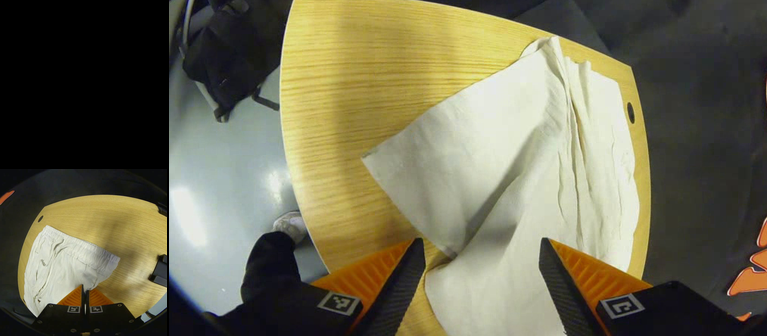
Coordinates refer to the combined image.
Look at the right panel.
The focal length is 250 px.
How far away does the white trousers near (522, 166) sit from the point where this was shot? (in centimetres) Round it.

Estimated at 23 cm.

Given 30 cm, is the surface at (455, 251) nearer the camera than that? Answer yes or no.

yes

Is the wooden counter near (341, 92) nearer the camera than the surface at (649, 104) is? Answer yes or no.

yes

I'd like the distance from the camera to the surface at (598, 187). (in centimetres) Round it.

The depth is 32 cm.

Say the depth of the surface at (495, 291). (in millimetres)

210 mm or so.

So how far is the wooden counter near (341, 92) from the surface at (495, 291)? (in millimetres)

Looks like 235 mm.

